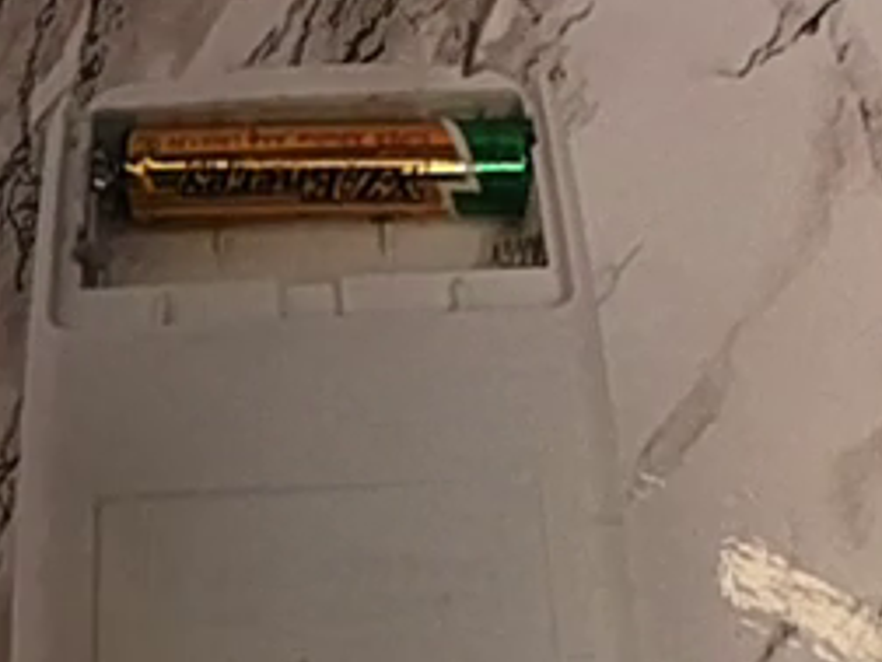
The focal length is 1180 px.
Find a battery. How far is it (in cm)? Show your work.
Location: (295, 169)
Opposite edges: (120, 173), (530, 167)
Apparent span = sqrt((530 - 120)**2 + (173 - 167)**2) = 410 px
True span ~ 4.2 cm
Depth = focal length * true span / apparent span = 1180 * 4.2 / 410 = 12.1 cm
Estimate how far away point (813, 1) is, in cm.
15.8
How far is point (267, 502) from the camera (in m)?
0.10
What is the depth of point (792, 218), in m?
0.16
